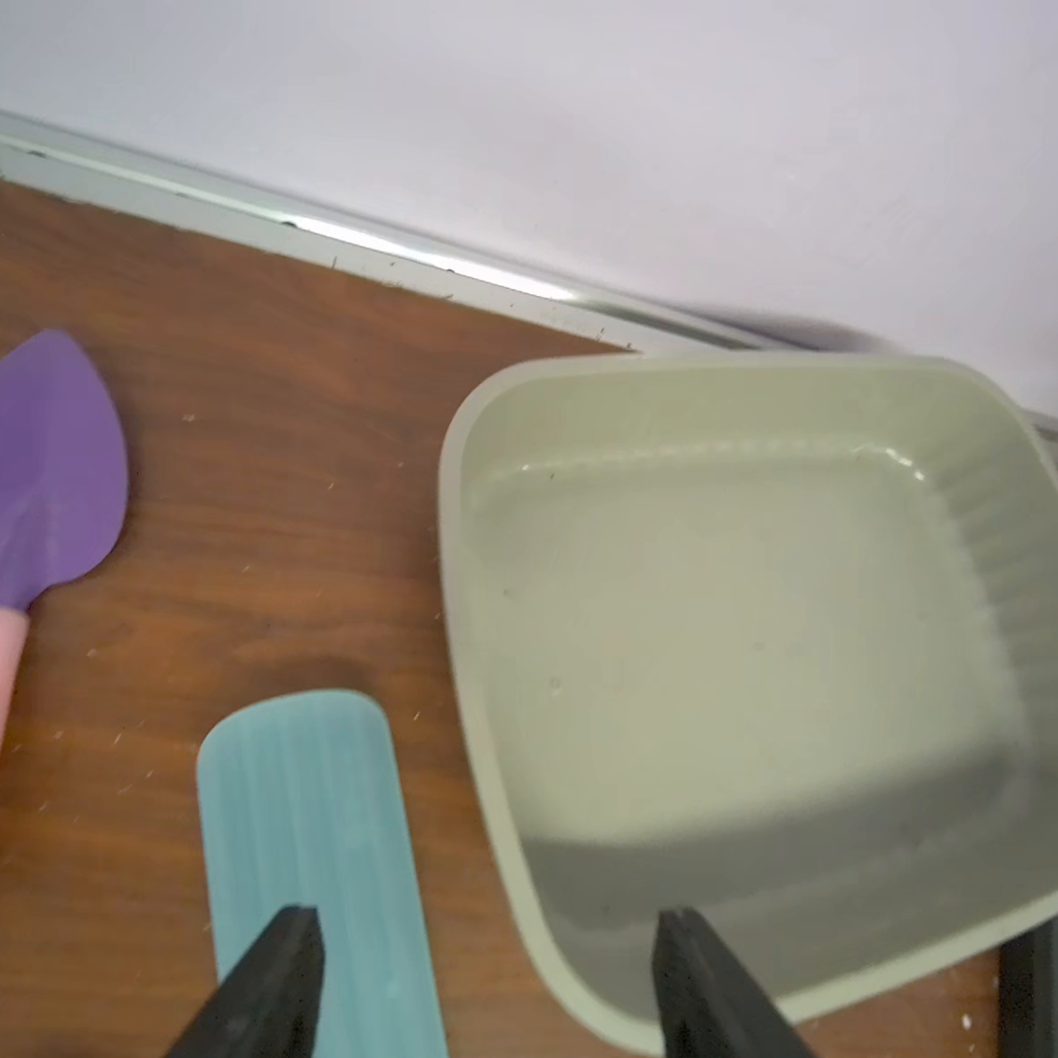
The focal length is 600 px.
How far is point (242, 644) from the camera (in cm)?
26.8
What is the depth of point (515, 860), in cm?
21.5
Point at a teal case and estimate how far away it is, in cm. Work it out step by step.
Pixel: (306, 833)
Endpoints: (211, 909), (414, 874)
Apparent span = sqrt((414 - 211)^2 + (909 - 874)^2) = 206 px
Physical span: about 7.7 cm
Depth = focal length * physical span / apparent span = 600 * 7.7 / 206 = 22.4 cm
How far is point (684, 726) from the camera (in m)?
0.296
